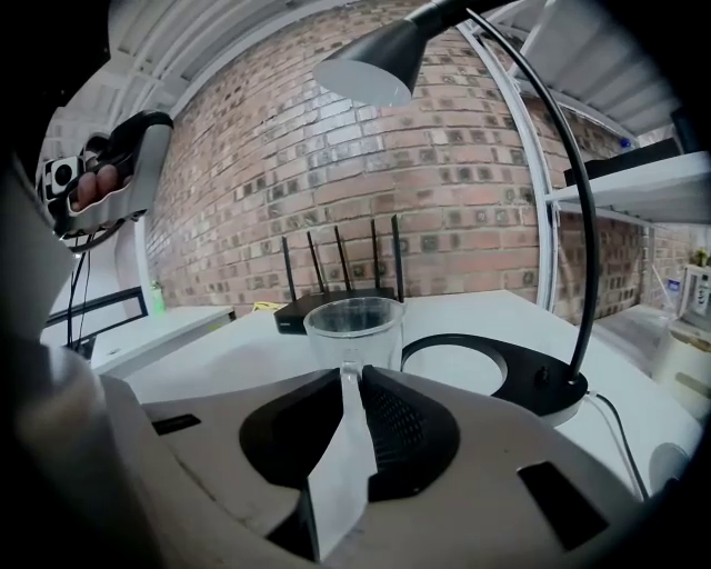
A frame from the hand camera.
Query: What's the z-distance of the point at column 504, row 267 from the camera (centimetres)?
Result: Its depth is about 41.0 centimeters.
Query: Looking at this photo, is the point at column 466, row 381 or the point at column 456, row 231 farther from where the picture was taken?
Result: My answer is the point at column 456, row 231.
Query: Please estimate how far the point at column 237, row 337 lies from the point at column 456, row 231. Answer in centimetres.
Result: Close to 65.8 centimeters.
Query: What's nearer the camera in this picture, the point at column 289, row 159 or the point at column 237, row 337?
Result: It looks like the point at column 237, row 337 is nearer.
